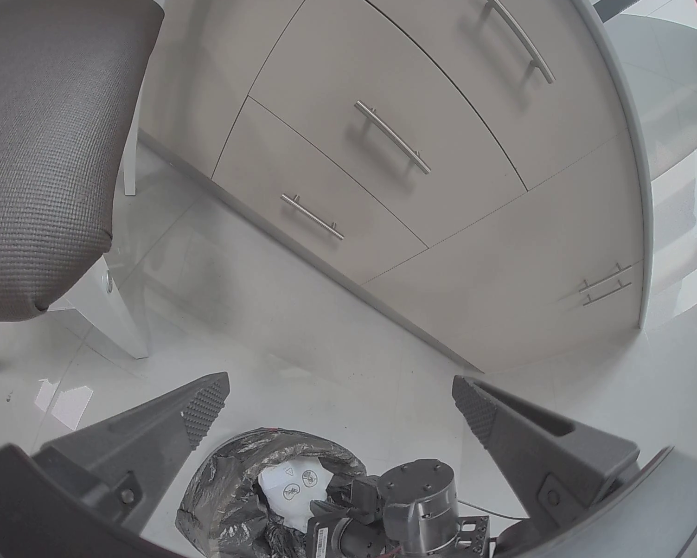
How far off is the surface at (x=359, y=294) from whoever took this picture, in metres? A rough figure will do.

~0.78 m

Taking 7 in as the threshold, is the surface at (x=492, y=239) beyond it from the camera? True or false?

true

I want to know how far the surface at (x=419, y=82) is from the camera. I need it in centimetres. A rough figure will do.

~26 cm

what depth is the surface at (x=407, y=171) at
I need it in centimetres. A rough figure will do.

~37 cm

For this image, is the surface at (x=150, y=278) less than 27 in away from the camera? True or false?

true

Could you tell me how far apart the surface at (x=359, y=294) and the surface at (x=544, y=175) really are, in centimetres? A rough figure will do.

~59 cm

